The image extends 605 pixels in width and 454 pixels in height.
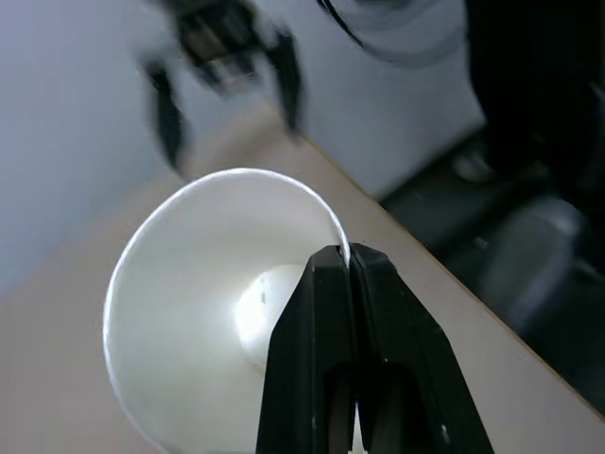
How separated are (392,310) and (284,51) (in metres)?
0.22

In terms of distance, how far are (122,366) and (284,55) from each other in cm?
21.5

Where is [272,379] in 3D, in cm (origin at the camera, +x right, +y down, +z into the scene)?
(-0.5, 2.5, 6.0)

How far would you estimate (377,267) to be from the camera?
75 millimetres

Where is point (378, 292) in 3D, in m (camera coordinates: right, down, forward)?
(0.014, 0.012, 0.069)

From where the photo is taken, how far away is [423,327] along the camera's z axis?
6.4cm

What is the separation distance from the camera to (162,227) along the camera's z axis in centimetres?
11.1

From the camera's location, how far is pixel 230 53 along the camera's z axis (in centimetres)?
25.2

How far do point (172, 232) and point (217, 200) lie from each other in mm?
17

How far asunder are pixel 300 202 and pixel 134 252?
1.98 inches

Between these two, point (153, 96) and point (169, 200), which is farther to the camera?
point (153, 96)

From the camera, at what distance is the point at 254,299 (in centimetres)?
15.6

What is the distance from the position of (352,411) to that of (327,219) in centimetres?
4.6

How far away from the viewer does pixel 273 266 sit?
0.512 feet

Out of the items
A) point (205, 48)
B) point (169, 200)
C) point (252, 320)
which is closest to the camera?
point (169, 200)

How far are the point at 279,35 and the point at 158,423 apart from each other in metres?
0.24

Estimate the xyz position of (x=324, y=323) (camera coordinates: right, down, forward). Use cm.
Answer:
(0.4, 1.6, 6.4)

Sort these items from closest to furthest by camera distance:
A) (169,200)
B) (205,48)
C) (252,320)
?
(169,200)
(252,320)
(205,48)

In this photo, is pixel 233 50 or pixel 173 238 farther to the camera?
pixel 233 50

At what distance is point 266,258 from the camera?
0.15 metres

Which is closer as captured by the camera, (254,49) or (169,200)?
(169,200)

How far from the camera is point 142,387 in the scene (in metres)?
0.10

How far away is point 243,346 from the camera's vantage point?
0.497ft
